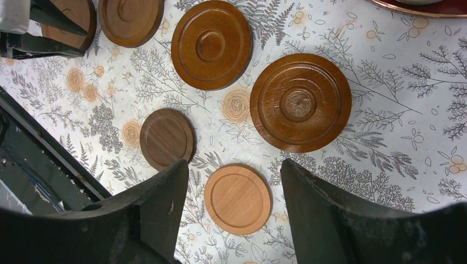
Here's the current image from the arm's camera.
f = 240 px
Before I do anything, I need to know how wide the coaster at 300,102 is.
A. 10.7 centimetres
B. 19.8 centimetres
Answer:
A.
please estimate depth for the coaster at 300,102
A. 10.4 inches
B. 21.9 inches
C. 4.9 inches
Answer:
A.
